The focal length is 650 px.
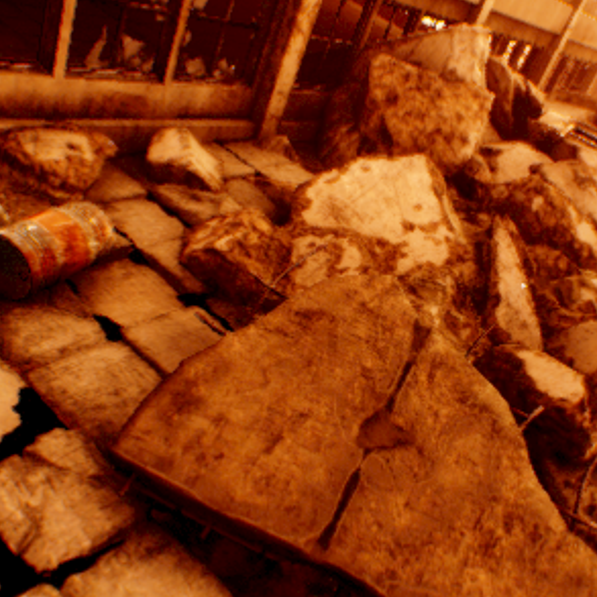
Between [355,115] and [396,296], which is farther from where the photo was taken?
[355,115]

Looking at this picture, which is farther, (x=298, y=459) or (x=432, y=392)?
(x=432, y=392)

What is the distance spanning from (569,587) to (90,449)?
10.1 feet

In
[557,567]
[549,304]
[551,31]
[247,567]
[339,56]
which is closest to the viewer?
[557,567]

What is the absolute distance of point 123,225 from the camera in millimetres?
6876

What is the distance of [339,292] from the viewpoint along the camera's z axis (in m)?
4.68

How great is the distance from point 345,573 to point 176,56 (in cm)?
633

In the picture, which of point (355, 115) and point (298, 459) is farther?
point (355, 115)

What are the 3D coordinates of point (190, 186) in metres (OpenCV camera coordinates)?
(-1.16, -1.27, 7.74)

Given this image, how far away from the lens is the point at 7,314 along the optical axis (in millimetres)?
5337

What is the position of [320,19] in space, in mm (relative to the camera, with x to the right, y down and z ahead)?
(778, -7866, 18793)

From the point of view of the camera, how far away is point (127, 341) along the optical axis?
5.54m

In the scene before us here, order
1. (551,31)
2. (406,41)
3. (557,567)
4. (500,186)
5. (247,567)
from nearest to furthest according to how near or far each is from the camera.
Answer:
1. (557,567)
2. (247,567)
3. (500,186)
4. (406,41)
5. (551,31)

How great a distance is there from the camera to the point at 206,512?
3800mm

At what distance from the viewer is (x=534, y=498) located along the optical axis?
4.00 meters

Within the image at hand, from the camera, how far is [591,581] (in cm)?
373

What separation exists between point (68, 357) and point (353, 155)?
5.45 metres

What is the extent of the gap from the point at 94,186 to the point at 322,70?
5243 mm

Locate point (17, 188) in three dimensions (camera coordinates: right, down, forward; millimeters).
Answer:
(-2606, -1037, 6731)

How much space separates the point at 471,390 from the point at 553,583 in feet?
4.38

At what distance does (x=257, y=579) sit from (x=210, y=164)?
5.26 meters

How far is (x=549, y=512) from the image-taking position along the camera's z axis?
155 inches

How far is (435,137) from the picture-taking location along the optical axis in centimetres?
899
